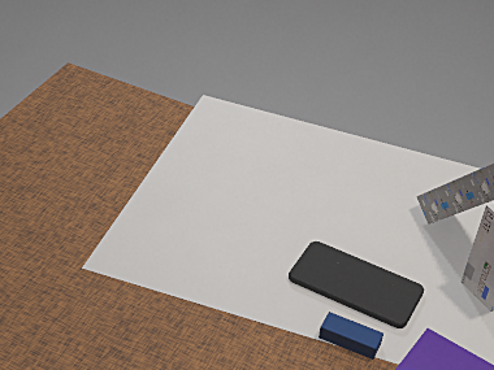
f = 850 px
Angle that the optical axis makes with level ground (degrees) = 42
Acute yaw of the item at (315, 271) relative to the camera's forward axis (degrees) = 63
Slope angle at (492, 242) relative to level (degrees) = 90
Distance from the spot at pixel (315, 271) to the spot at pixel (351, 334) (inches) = 4.0
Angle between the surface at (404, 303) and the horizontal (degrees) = 0
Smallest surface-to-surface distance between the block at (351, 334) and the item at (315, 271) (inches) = 1.1
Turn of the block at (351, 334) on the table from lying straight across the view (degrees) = 27
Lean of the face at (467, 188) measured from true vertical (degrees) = 0
